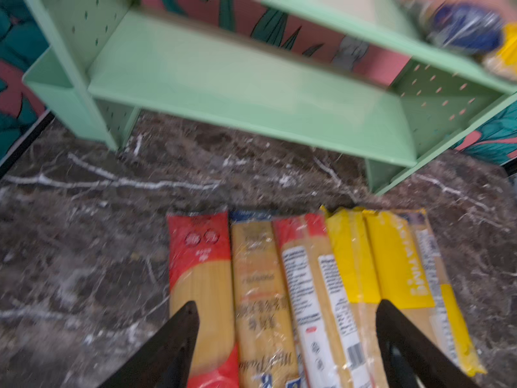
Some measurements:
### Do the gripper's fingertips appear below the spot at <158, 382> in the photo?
No.

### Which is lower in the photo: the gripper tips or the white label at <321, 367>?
In the photo, the white label at <321, 367> appears lower than the gripper tips.

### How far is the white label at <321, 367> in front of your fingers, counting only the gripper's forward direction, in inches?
The white label at <321, 367> is 3 in ahead.

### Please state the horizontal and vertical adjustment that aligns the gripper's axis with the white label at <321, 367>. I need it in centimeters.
The gripper should go 4 cm right and 20 cm down.

